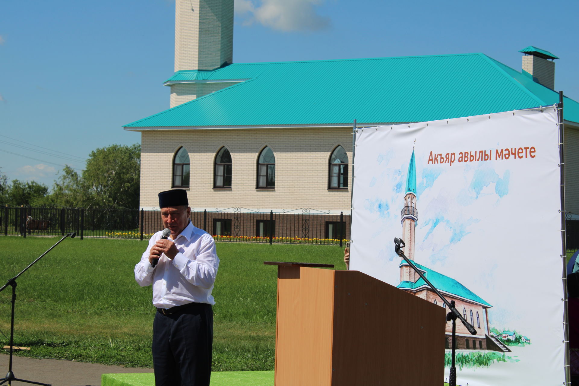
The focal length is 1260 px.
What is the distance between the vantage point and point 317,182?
2702 inches

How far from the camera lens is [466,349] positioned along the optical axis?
13.3 m

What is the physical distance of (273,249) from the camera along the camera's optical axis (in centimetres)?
5169

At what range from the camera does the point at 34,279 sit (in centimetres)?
3133

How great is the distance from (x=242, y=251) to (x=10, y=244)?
1096 centimetres

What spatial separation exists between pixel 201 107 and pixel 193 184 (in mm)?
4604

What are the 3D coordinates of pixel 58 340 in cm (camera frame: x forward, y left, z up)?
(1920, 354, -225)

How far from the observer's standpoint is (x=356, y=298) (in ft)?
28.3

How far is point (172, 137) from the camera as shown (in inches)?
2928

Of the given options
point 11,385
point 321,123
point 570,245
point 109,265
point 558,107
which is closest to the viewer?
point 558,107

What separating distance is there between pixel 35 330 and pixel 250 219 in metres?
50.2

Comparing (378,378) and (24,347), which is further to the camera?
(24,347)

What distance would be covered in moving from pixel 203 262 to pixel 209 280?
0.23 meters

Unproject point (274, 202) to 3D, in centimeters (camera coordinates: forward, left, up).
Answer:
(7050, 86, -55)

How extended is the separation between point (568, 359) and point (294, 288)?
10.7ft

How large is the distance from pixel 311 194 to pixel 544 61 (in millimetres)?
20010

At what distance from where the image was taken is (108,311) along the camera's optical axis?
80.6 ft

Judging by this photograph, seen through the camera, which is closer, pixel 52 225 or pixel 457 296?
pixel 457 296

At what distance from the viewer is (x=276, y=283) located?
102ft

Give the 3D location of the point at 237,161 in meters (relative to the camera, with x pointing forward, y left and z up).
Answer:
(72.06, 3.00, 1.81)

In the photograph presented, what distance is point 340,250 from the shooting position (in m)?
51.4

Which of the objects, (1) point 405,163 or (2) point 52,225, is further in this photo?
(2) point 52,225

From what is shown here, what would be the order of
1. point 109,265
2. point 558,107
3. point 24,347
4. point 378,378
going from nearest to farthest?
point 378,378
point 558,107
point 24,347
point 109,265
